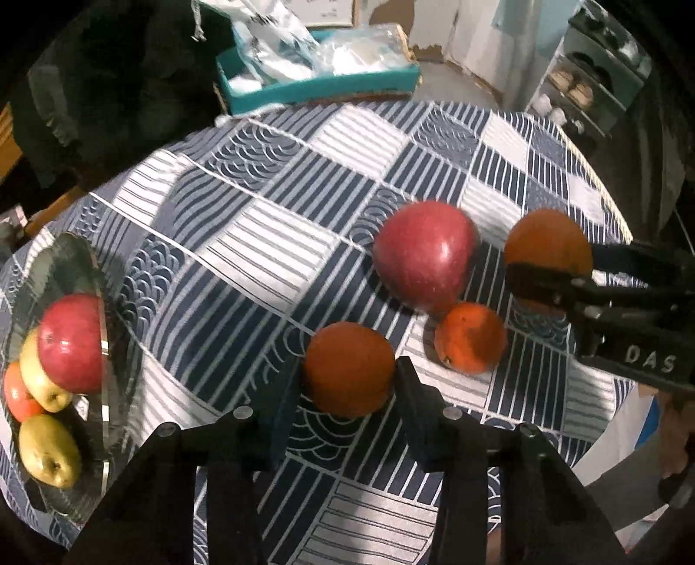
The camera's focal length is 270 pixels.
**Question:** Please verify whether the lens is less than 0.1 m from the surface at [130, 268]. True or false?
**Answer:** false

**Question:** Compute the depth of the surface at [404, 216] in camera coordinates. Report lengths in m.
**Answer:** about 0.143 m

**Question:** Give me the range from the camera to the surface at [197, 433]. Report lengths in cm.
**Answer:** about 6.7 cm

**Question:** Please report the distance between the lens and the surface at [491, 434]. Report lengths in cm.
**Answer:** about 6.6 cm

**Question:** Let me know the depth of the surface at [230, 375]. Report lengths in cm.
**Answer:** about 13.8 cm

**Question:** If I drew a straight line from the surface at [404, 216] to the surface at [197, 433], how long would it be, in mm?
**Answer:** about 141 mm

